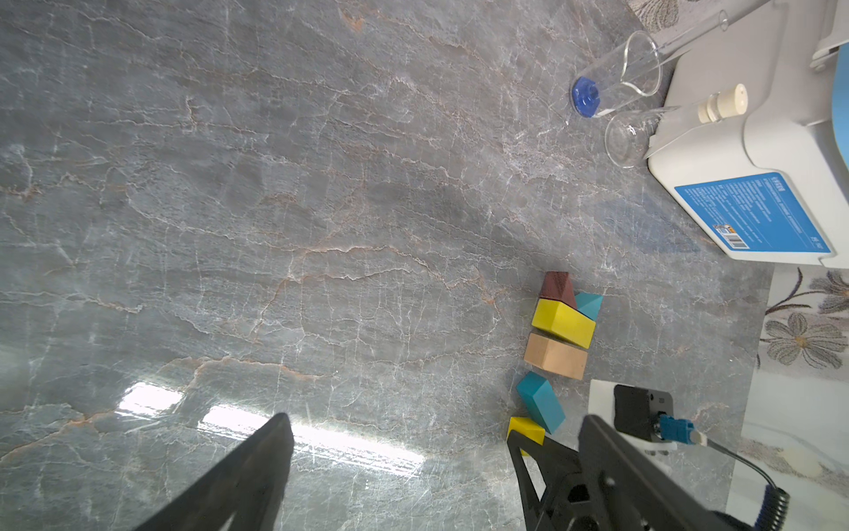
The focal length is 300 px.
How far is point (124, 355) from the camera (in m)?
0.18
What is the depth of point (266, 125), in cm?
21.5
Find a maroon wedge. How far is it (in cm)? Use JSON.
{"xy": [556, 284], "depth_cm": 31.3}
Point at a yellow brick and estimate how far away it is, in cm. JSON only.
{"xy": [563, 322], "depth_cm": 30.2}
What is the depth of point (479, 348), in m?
0.29
